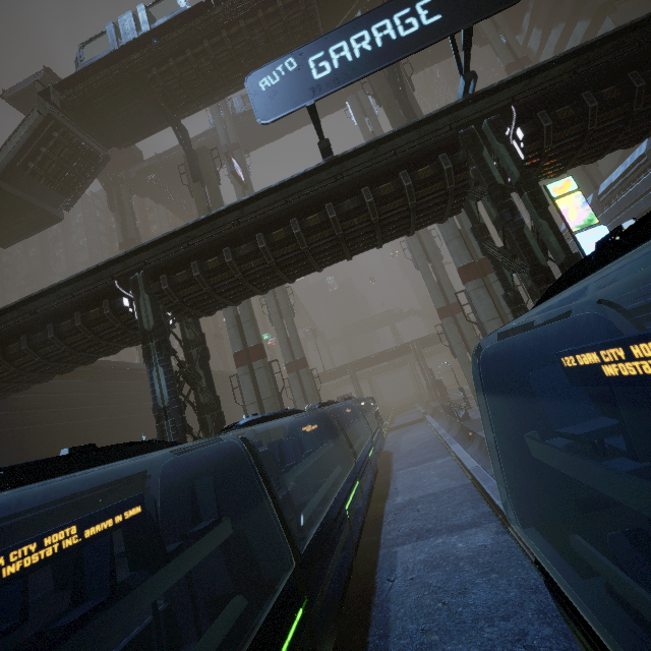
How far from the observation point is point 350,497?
38.5 feet

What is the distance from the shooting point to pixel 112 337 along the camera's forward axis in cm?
1366

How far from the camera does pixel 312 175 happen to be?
432 inches

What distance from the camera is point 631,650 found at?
2.51 meters

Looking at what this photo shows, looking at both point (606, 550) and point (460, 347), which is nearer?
point (606, 550)

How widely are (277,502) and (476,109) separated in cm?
1273

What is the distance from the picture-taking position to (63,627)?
3.01m

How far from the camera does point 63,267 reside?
6512 cm

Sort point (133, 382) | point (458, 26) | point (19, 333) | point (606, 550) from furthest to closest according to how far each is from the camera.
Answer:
point (133, 382), point (19, 333), point (458, 26), point (606, 550)

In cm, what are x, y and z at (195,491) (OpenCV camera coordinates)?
(-227, 291, 570)

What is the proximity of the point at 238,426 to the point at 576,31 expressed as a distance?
51079 mm

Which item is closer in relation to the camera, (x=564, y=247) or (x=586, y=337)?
(x=586, y=337)

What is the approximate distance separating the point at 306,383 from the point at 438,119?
81.8ft

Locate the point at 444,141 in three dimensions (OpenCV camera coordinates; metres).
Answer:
(3.85, -5.97, 10.58)

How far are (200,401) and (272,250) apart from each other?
742 cm

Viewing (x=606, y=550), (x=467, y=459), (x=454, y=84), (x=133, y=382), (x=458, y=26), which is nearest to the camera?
(x=606, y=550)

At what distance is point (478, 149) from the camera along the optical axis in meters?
10.9

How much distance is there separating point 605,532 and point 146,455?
6.90 metres

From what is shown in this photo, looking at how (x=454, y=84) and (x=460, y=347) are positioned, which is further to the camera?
(x=454, y=84)

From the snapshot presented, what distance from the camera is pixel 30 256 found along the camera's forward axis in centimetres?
6700

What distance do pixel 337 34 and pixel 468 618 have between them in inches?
635

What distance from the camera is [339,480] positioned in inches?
514

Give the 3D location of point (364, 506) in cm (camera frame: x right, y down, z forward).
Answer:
(169, 777, 1402)
